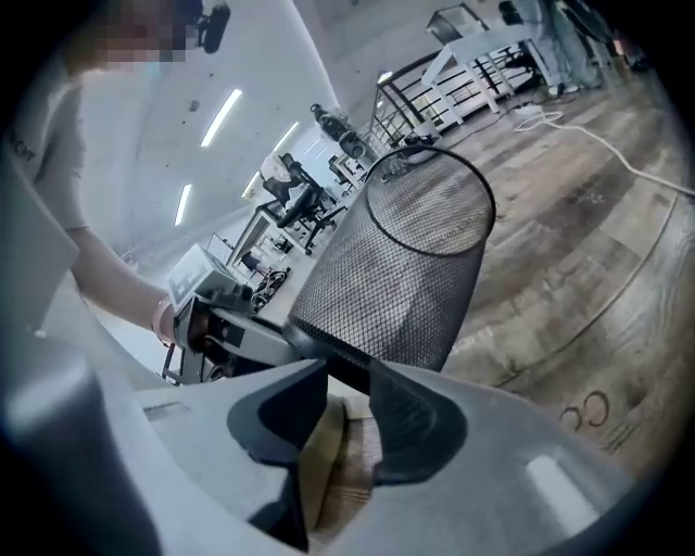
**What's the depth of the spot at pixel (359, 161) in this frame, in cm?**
Estimated at 257.7 centimetres.

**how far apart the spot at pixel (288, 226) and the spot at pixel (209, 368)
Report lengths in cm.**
Around 162.8 centimetres, point to point.

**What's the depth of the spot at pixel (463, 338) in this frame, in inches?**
That's 7.6 inches.

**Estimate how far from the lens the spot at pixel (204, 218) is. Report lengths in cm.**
Somewhere near 411.8 centimetres.

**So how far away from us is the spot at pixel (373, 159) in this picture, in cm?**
Depth: 268.9 centimetres.

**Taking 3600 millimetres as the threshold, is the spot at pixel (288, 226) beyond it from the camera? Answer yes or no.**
No.

